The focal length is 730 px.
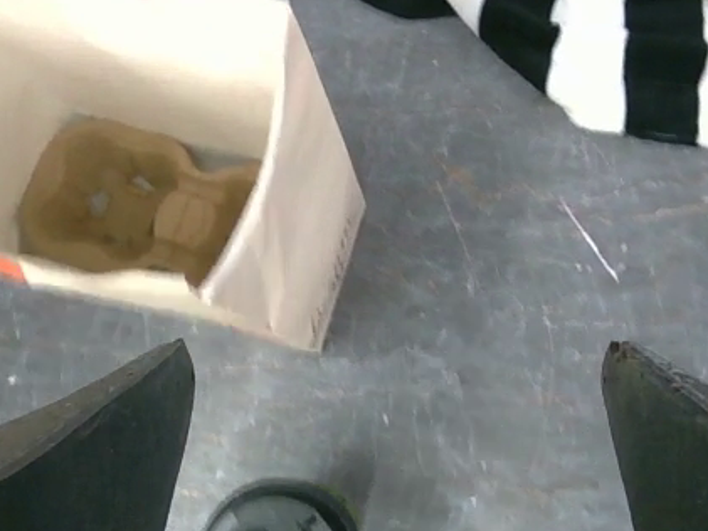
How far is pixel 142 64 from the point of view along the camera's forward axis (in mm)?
364

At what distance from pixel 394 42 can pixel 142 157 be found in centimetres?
20.2

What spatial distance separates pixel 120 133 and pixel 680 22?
1.328 feet

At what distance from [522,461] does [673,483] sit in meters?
0.39

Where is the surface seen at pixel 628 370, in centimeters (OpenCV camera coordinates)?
(5.0, 1.9, 12.9)

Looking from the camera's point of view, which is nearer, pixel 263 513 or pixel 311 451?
pixel 263 513

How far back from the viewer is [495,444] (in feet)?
1.59

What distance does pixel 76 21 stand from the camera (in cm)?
32.9

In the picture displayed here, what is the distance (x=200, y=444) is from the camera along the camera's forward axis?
0.51 meters

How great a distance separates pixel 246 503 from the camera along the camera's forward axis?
38.2 centimetres

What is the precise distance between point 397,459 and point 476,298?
12.3 cm

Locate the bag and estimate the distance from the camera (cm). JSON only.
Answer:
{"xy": [31, 121], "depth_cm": 46.7}

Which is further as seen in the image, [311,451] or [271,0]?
[311,451]

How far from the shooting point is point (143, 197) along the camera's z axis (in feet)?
1.65

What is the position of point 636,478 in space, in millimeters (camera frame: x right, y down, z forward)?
(50, 38, 125)

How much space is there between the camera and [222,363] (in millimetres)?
517

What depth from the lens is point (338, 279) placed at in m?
0.50

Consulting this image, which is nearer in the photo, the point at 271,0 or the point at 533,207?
the point at 271,0
